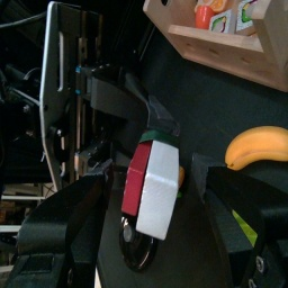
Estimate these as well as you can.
Input: Distance from the spot at (x=224, y=235) to the spot at (x=242, y=73), in mm? Leave out the unit.
Output: 233
Input: What's the depth of the spot at (x=208, y=17) in this frame, in mm? Leave out the unit.
Output: 305
Input: camera to the spot at (x=183, y=141) distance pls
Answer in mm. Leave out the unit.
Output: 354
Input: Find the real distance, not the image one, between the spot at (x=178, y=14) and the spot at (x=211, y=236). Answer in mm. Leave out the unit.
Output: 290
Input: Does the spot at (x=224, y=235) lie beyond 60 millimetres of the camera?
Output: Yes
Input: how far away is the spot at (x=208, y=17) from the spot at (x=161, y=80)
Answer in mm. Leave out the unit.
Output: 158
